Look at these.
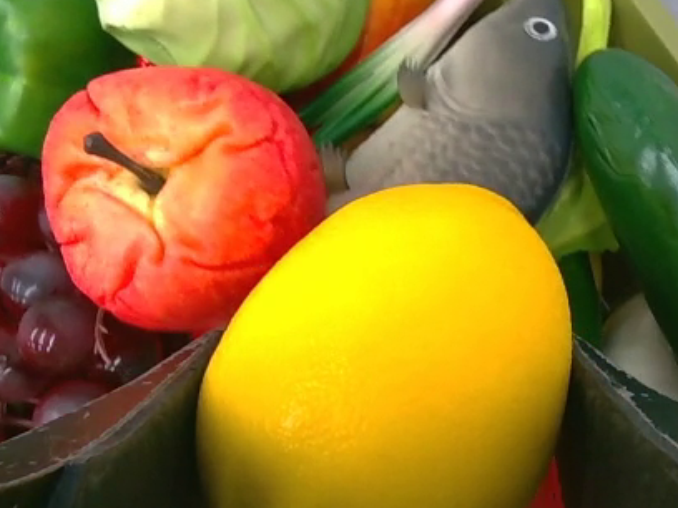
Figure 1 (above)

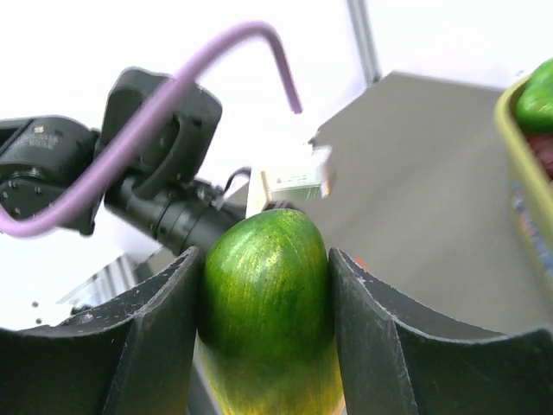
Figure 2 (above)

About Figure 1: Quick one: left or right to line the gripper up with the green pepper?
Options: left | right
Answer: left
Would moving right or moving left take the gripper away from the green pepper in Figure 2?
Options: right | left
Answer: left
